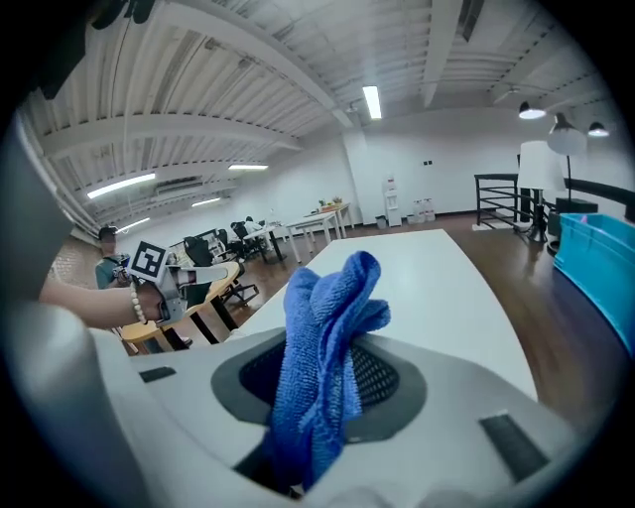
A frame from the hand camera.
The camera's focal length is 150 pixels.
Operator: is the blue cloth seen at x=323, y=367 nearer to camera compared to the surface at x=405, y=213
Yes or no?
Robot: yes
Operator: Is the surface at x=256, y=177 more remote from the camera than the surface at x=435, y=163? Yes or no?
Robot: yes
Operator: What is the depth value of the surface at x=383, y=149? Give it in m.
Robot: around 2.96 m
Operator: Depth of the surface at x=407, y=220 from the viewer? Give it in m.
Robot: around 3.29 m
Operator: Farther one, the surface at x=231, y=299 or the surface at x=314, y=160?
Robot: the surface at x=314, y=160
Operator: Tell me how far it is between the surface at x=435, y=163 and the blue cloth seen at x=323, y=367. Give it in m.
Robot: around 4.22 m
